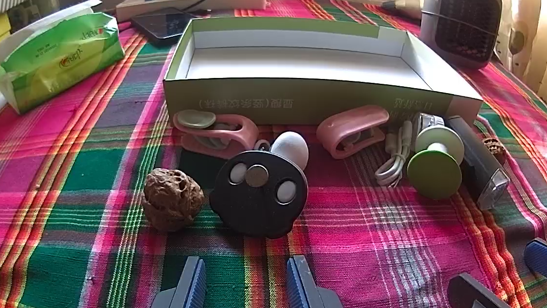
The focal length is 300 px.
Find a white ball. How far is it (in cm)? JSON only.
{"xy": [290, 145], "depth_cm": 15.1}
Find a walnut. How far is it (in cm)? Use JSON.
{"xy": [172, 198], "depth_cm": 12.6}
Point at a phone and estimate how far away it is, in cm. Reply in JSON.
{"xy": [163, 28], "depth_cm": 32.8}
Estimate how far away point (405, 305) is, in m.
0.113
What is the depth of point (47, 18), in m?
0.208
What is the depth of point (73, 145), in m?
0.190
